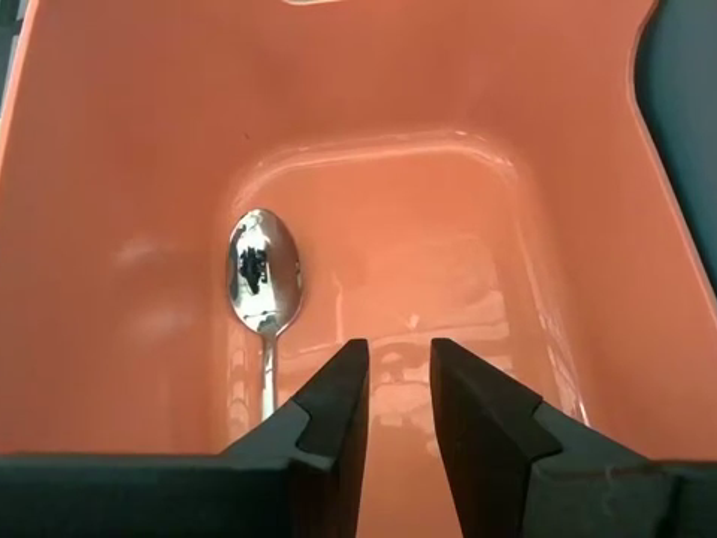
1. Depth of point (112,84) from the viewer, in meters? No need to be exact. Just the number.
0.16
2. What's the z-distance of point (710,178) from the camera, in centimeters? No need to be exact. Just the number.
13
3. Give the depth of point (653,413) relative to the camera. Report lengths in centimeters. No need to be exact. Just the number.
16
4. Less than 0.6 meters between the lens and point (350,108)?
Yes
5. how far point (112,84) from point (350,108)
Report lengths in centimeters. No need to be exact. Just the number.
10
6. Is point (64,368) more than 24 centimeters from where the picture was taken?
No
